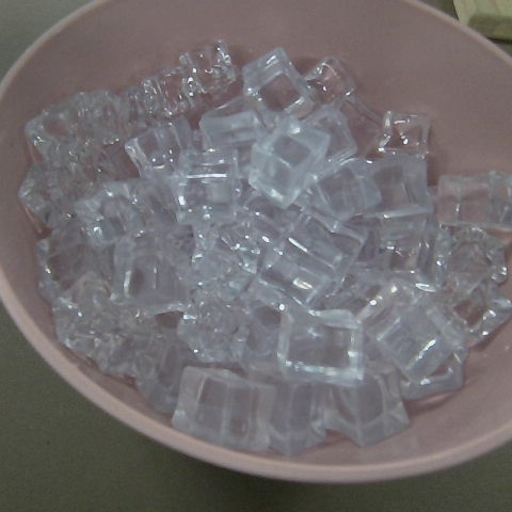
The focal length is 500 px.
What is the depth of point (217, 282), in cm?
17.7
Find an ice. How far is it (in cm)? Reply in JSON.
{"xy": [224, 408], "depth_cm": 15.1}
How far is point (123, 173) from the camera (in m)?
0.198
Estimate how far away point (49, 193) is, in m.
0.176
